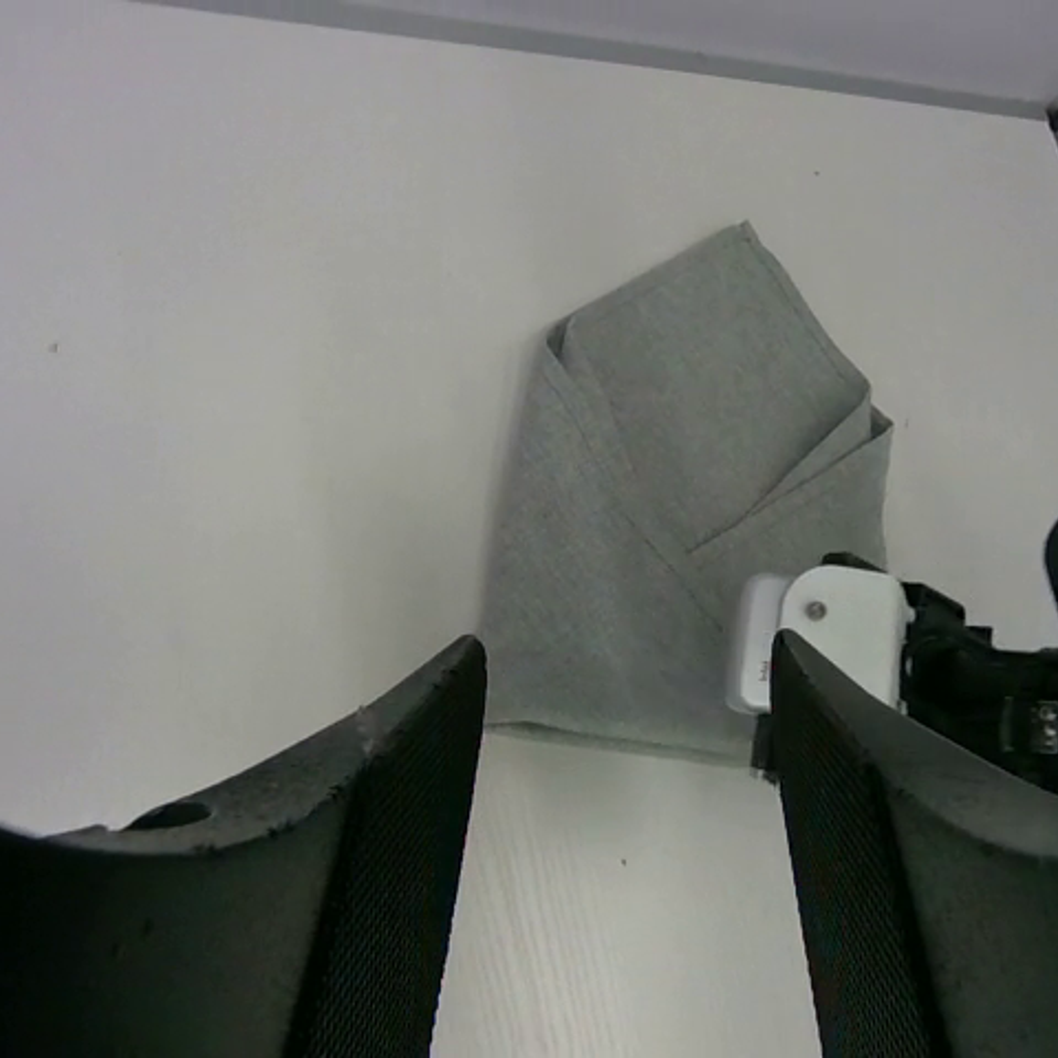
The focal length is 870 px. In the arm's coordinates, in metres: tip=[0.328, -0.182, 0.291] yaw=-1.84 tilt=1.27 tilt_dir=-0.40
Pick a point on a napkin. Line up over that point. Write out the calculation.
Napkin: at (642, 505)
Where the gripper would land: (390, 778)
Offset right in the image ≈ 0.123 m
Offset up in the image ≈ 0.152 m
Image right, in the arm's axes = (cos(yaw), sin(yaw)) = (cos(-1.84), sin(-1.84)) = (-0.266, -0.964)
Image up, in the arm's axes = (-sin(yaw), cos(yaw)) = (0.964, -0.266)
Move = offset right * image right + offset up * image up = 0.123 * (-0.266, -0.964) + 0.152 * (0.964, -0.266) = (0.114, -0.159) m
Goal = tip + move = (0.328, -0.182) + (0.114, -0.159) = (0.442, -0.341) m
Length of the move = sqrt(0.114^2 + (-0.159)^2) = 0.196 m
Already lined up (within 0.02 m)? 0.196 >= 0.02, so no
